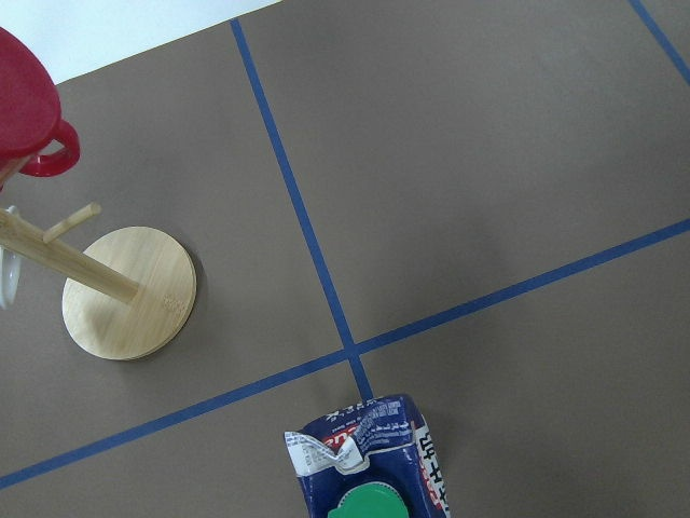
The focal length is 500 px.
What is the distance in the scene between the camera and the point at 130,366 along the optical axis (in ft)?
1.502

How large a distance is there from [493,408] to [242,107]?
0.385m

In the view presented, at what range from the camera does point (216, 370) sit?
44.8cm

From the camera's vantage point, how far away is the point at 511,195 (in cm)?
46.8

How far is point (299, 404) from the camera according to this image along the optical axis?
0.432 meters

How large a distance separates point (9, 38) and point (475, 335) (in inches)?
14.72

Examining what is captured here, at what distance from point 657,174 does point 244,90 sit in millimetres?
415

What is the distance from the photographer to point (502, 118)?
494mm

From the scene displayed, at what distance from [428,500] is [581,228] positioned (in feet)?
1.019

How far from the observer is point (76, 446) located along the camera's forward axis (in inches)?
17.37

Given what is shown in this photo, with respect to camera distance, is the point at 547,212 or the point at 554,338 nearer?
the point at 554,338

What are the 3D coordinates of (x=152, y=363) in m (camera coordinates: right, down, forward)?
(-0.176, 0.092, 0.457)

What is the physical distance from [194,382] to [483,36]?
1.476 ft

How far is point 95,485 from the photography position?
0.429 metres

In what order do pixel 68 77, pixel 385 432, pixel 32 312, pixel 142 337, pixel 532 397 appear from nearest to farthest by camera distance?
pixel 385 432, pixel 532 397, pixel 142 337, pixel 32 312, pixel 68 77

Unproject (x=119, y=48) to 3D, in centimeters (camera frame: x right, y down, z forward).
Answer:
(-26.2, -24.7, 57.8)

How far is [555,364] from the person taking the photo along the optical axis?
0.419 meters

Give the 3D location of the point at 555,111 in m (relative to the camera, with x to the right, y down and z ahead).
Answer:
(0.205, -0.147, 0.490)

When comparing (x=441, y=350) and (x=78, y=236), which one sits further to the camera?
(x=78, y=236)

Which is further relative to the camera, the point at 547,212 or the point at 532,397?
the point at 547,212

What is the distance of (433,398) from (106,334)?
0.979 ft

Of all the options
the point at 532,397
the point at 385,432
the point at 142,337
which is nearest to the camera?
the point at 385,432

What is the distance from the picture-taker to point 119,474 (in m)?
0.430
